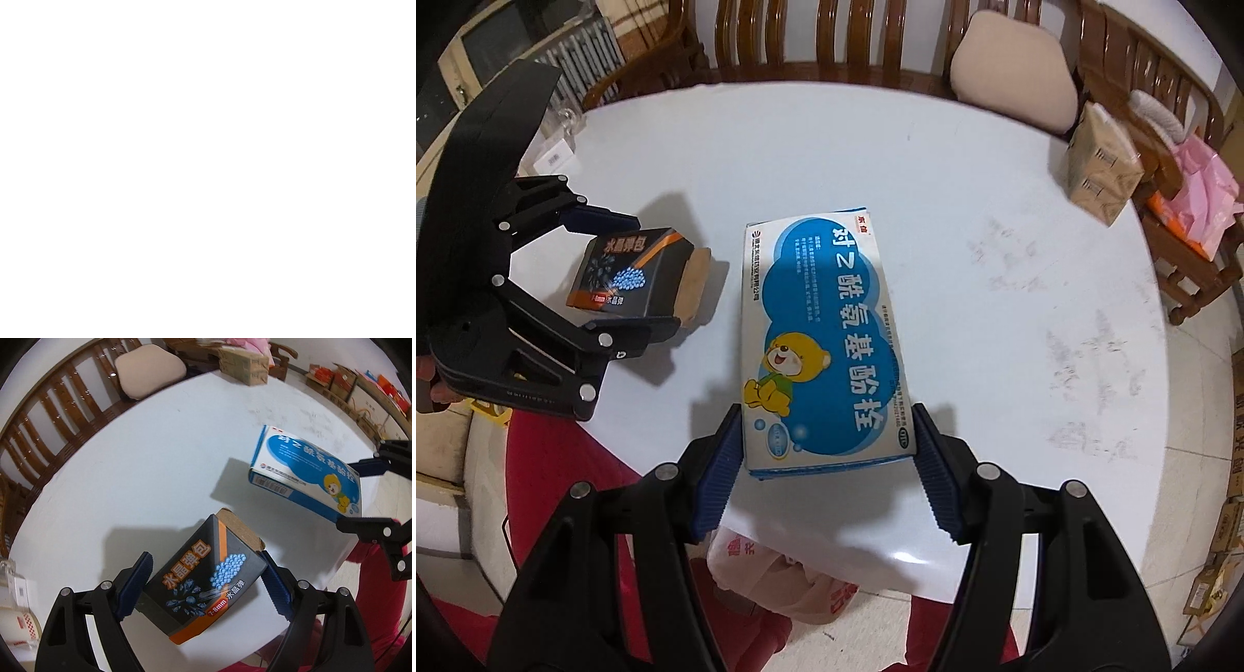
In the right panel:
Prompt: How do the flat blue-and-white medicine box located at column 824, row 341 and the round white table located at column 985, row 217 compare, which is closer to the camera?
Response: That would be the flat blue-and-white medicine box.

Prompt: Quick one: is the flat blue-and-white medicine box located at column 824, row 341 under 1 inch wide? True or false?
Response: false

